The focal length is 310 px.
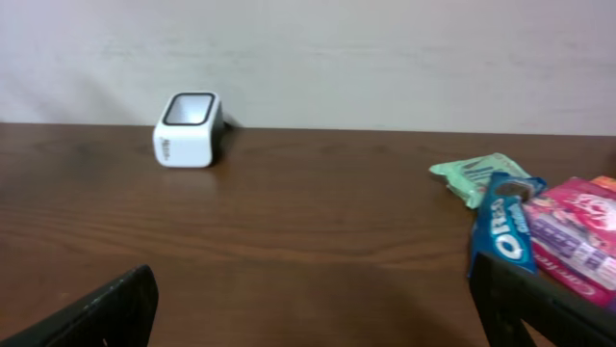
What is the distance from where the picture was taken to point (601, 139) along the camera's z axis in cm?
56.8

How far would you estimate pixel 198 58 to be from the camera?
0.556 metres

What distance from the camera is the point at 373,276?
0.305m

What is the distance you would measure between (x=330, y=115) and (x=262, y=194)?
24.2cm

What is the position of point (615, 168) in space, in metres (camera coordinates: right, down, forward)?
(0.481, -0.006, 0.480)

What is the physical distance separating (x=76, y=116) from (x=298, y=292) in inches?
24.49

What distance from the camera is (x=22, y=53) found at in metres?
0.577

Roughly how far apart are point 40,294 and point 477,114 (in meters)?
0.671

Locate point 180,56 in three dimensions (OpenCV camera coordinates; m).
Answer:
(-0.223, -0.207, 0.556)

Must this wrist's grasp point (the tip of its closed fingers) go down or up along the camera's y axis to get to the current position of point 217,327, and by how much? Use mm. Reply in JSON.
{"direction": "down", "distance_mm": 95}

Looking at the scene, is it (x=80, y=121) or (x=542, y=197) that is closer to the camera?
(x=542, y=197)

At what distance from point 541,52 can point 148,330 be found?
653 mm

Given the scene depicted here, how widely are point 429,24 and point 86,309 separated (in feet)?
1.872

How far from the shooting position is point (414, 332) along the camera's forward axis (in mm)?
256

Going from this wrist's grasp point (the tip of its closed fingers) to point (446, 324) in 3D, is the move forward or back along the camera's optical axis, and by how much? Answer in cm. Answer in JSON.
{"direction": "forward", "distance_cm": 16.6}

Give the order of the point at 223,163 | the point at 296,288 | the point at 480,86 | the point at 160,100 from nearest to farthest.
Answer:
the point at 296,288 → the point at 223,163 → the point at 480,86 → the point at 160,100

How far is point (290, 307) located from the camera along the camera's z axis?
0.907 ft

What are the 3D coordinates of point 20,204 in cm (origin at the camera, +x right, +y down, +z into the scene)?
(-37.6, 4.3, 40.9)

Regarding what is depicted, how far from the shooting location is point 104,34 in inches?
21.53

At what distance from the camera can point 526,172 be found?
0.472m

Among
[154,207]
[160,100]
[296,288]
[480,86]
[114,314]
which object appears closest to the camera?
[114,314]

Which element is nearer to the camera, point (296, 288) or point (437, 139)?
point (296, 288)

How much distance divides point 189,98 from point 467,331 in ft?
1.579

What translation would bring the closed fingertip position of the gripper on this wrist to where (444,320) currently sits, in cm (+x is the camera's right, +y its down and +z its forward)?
(11.9, 9.1, 16.9)

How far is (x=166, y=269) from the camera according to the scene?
31.4 centimetres

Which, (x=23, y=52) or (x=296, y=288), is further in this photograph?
(x=23, y=52)

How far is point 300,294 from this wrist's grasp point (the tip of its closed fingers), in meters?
0.209
